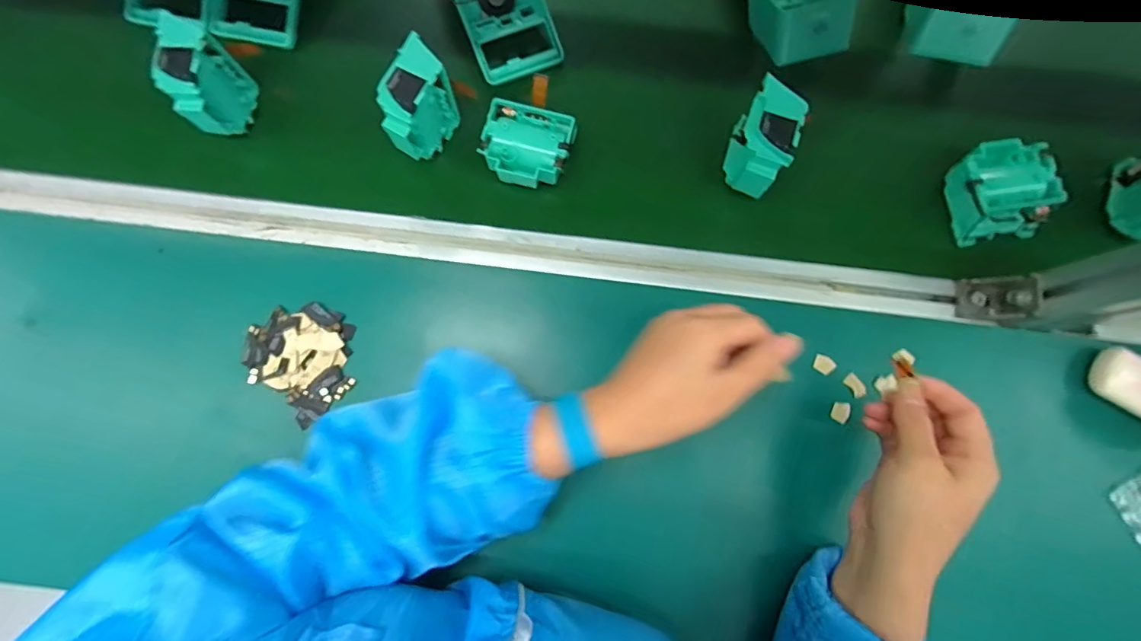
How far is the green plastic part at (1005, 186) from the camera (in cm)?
43.3
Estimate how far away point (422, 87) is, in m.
0.402
